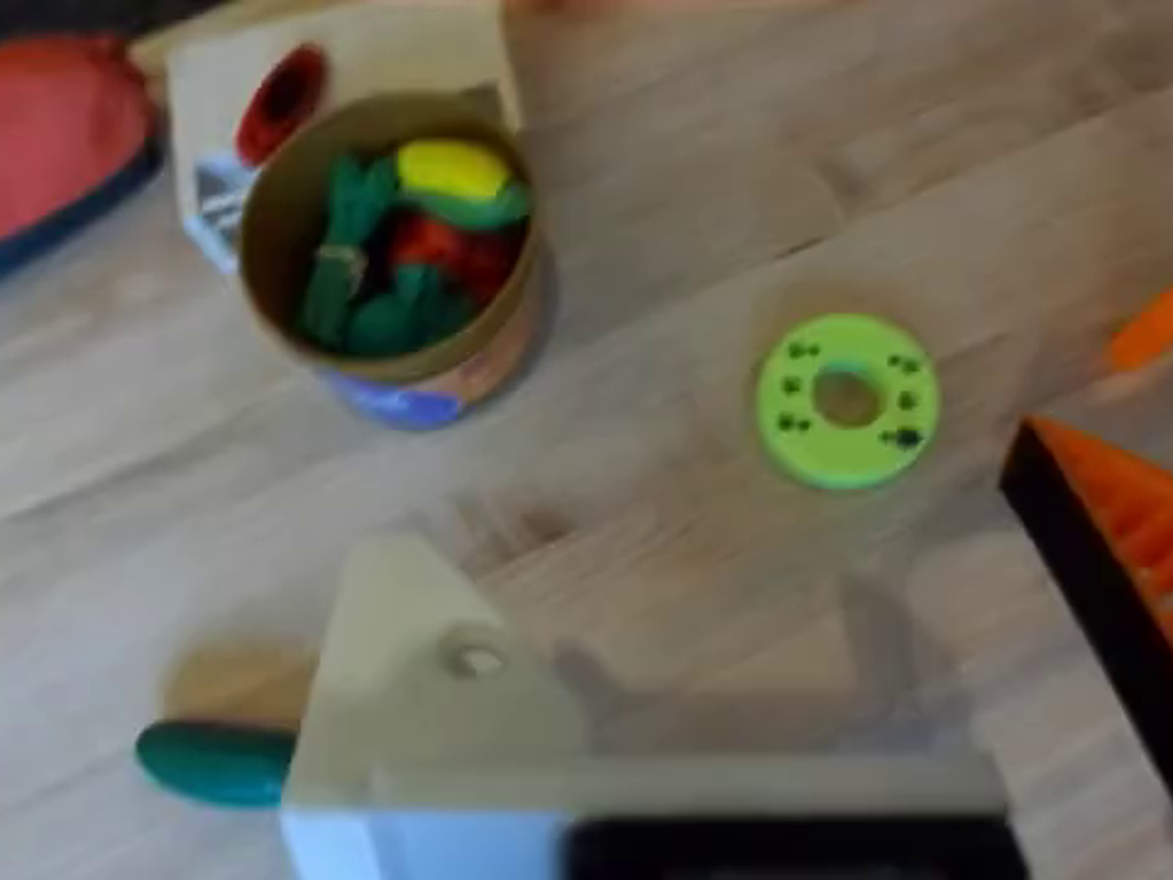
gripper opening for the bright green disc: 3.6 in
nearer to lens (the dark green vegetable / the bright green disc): the dark green vegetable
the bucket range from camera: 17.9 in
